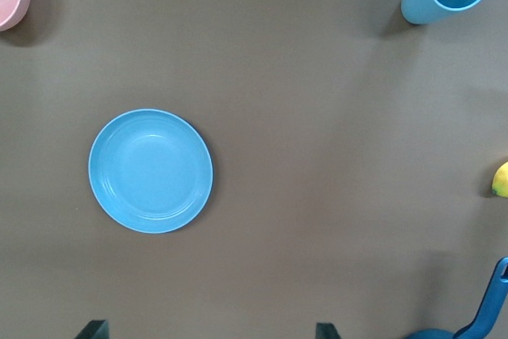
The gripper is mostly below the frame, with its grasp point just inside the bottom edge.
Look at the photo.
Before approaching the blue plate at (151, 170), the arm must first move 5.1 inches to the left and 2.6 inches up.
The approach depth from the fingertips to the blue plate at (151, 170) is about 16.8 inches.
